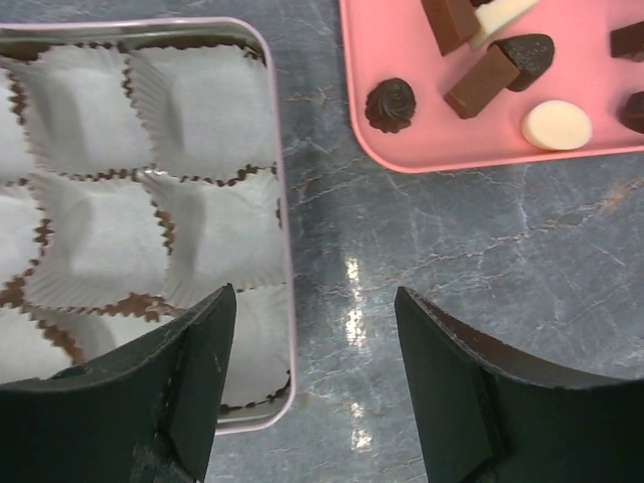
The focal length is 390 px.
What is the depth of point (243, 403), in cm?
19.8
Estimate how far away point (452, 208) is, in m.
0.236
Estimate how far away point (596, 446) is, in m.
0.048
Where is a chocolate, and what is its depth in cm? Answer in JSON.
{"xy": [391, 106], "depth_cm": 21.0}
